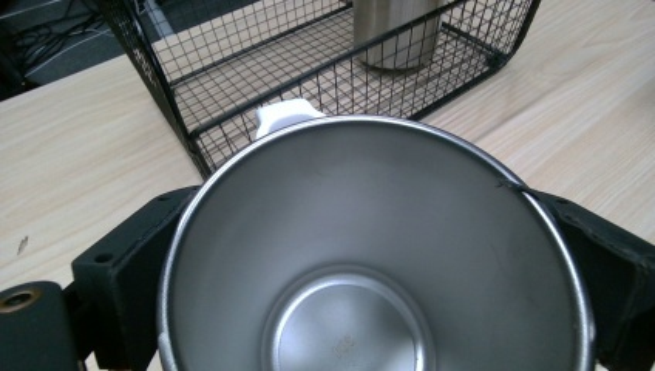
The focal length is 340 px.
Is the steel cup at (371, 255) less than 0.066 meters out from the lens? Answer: nope
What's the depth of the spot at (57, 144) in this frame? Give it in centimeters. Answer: 32.8 centimeters
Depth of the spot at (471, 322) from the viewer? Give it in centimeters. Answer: 9.0 centimeters
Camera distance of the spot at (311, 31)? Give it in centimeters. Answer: 41.3 centimeters
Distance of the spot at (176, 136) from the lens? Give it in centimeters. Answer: 32.1 centimeters
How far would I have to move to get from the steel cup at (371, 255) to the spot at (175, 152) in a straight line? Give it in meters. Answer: 0.258 meters
